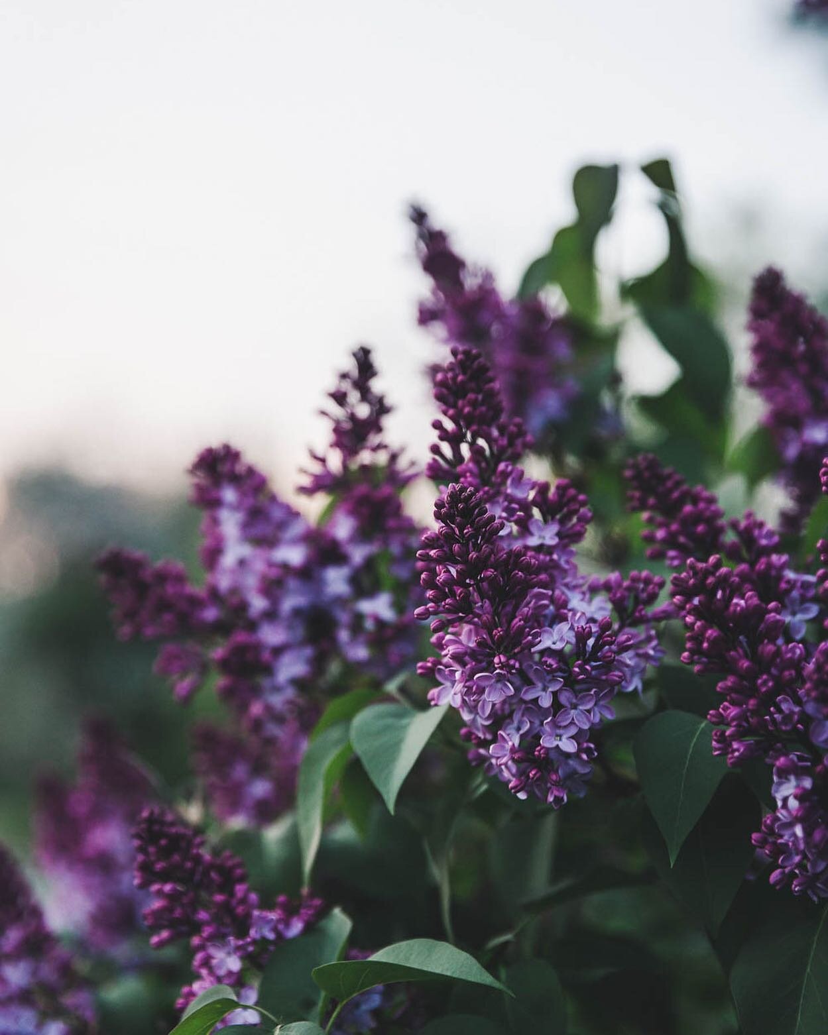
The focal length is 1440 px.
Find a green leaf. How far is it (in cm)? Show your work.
Pixel: (403, 969)
Opposite edges: (313, 975), (477, 963)
Size in pixels = sqrt((477 - 313)^2 + (975 - 963)^2) = 164 px
Actual size: about 4.8 cm
Distance from the camera = focal length * actual size / size in pixels = 1440 * 4.8 / 164 = 42.1 cm
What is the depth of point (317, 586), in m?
0.61
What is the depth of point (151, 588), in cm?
62.4
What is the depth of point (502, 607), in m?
0.44
